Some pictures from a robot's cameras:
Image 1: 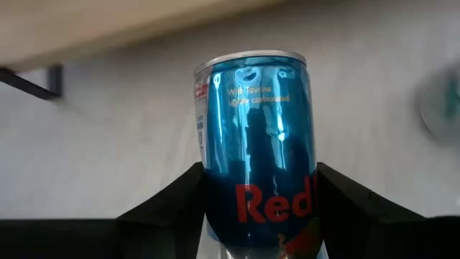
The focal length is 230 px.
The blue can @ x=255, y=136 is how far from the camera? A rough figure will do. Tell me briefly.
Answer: 8 cm.
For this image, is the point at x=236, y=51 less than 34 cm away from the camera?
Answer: yes
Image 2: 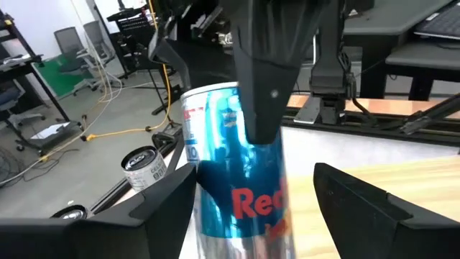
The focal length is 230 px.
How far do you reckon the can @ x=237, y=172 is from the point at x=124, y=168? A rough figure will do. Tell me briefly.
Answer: 27 cm
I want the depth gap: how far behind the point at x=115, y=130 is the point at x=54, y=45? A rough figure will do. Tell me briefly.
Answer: 149 cm more distance.
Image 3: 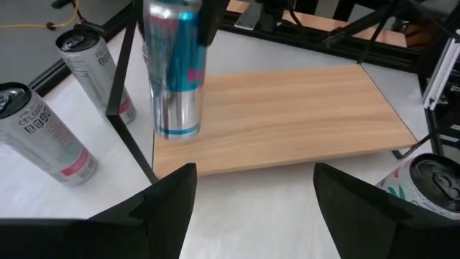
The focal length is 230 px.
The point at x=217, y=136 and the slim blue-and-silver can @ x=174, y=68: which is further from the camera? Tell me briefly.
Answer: The point at x=217, y=136, it's more distant.
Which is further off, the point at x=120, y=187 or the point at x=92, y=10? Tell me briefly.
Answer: That would be the point at x=92, y=10.
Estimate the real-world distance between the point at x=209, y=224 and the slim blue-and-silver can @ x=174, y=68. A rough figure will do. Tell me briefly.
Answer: roughly 23 cm
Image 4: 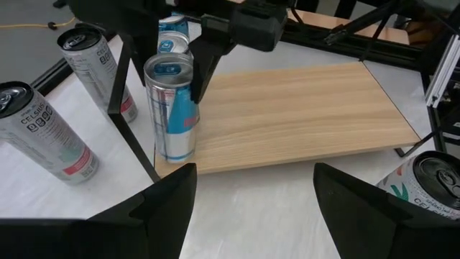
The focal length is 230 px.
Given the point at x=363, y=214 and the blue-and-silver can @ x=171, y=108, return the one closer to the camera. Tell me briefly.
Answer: The closer one is the point at x=363, y=214.
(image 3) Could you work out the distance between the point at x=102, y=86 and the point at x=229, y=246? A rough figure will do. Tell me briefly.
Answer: Just about 29 cm.
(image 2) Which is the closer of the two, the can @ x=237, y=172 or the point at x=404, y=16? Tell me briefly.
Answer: Should be the can @ x=237, y=172.
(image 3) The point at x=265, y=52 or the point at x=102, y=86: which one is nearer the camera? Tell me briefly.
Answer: It looks like the point at x=102, y=86 is nearer.
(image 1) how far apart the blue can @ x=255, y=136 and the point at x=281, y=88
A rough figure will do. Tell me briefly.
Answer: It comes to 2 cm.
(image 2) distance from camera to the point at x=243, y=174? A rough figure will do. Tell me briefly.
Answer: It's roughly 11 cm from the lens.
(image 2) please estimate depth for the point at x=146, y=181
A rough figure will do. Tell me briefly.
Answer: Approximately 33 cm.
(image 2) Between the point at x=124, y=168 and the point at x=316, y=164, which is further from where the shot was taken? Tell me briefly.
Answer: The point at x=124, y=168, by depth.
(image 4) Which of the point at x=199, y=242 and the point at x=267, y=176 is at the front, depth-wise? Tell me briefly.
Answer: The point at x=199, y=242 is the nearer one.
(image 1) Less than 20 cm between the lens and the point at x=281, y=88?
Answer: yes
